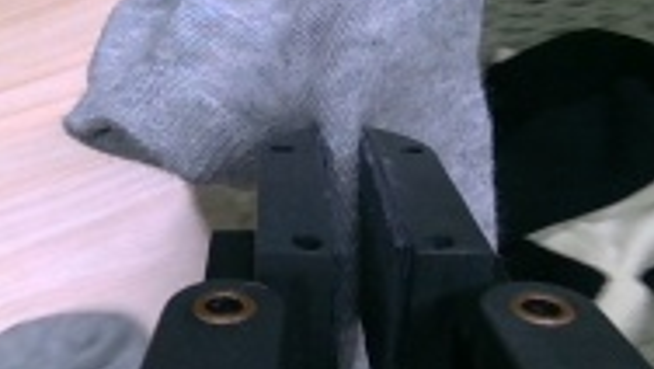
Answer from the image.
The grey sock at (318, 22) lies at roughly 134 millimetres from the camera.
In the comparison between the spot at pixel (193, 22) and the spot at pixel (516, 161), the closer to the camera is the spot at pixel (193, 22).
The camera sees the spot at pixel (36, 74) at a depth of 346 millimetres.
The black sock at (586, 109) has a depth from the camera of 322 millimetres.
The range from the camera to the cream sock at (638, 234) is 295 millimetres.
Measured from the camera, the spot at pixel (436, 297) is 84 millimetres away.
